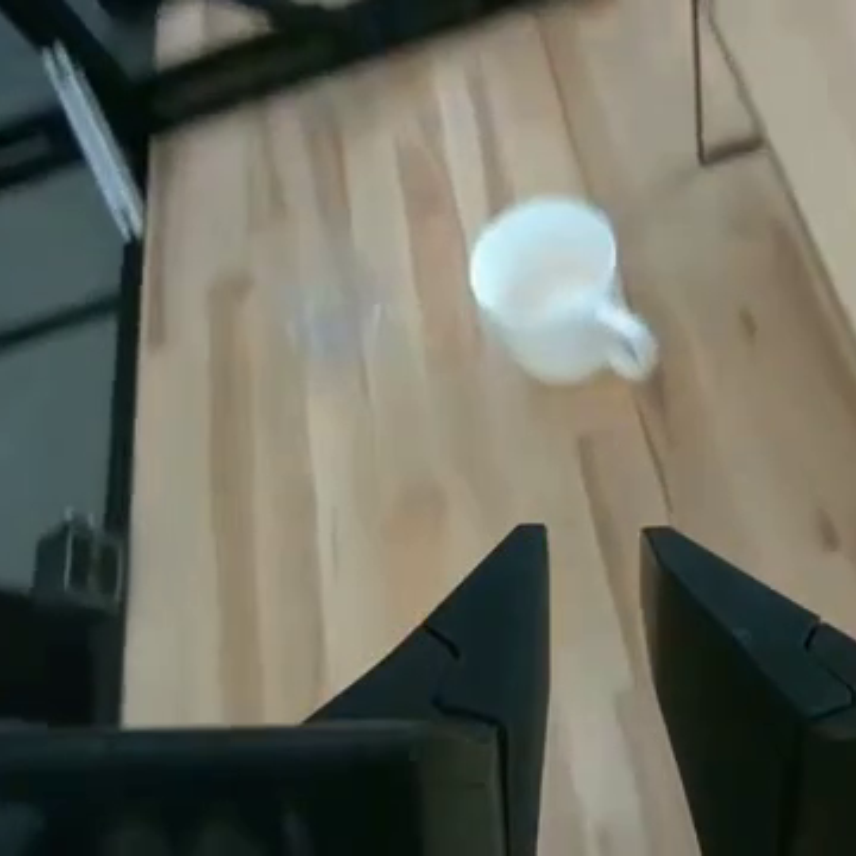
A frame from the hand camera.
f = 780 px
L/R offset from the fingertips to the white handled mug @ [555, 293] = left by 0.4 centimeters
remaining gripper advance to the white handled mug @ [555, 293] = 35.3 centimeters
